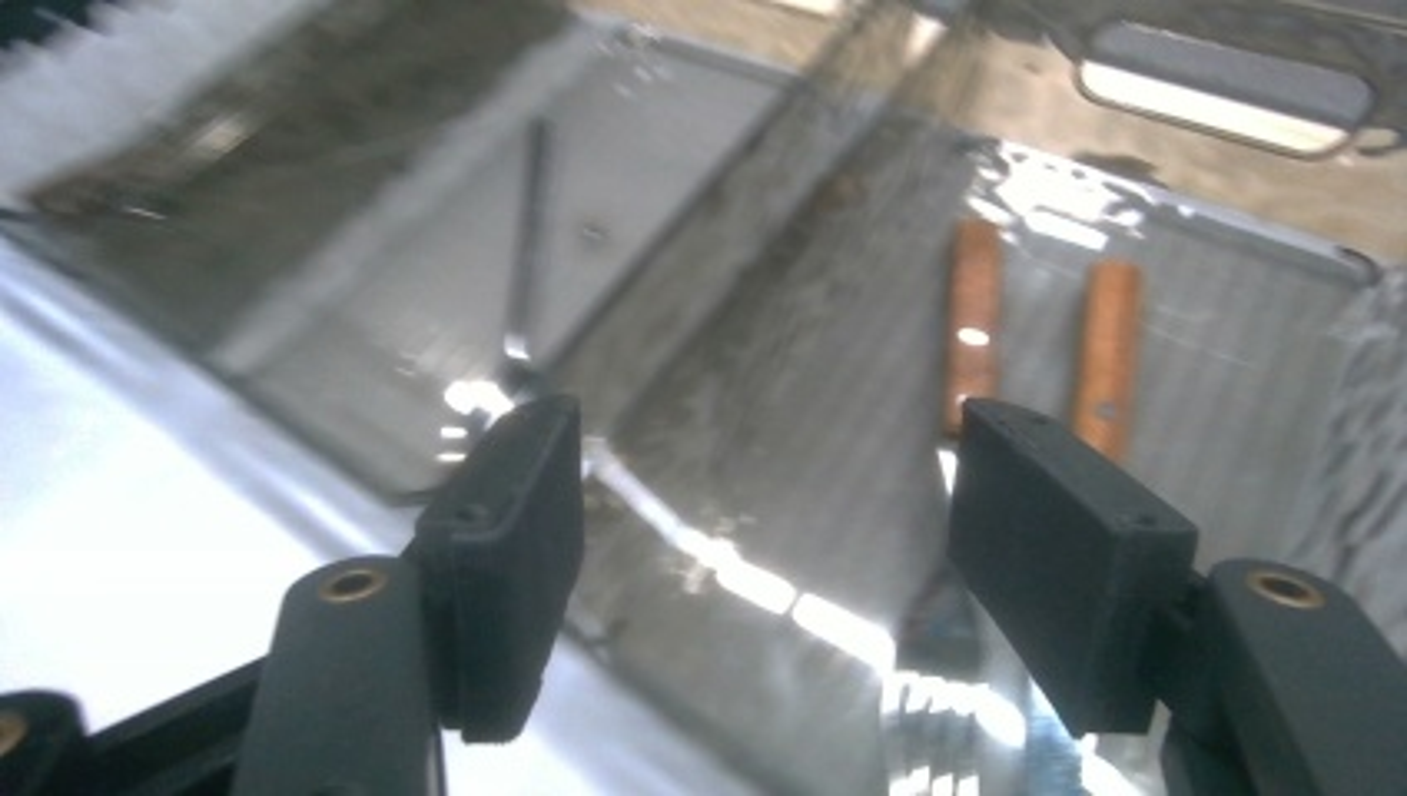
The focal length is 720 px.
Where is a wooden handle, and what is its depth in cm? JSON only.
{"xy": [1116, 276], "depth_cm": 24.5}
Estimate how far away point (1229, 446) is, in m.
0.22
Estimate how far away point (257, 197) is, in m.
0.32
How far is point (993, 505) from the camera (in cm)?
9.1
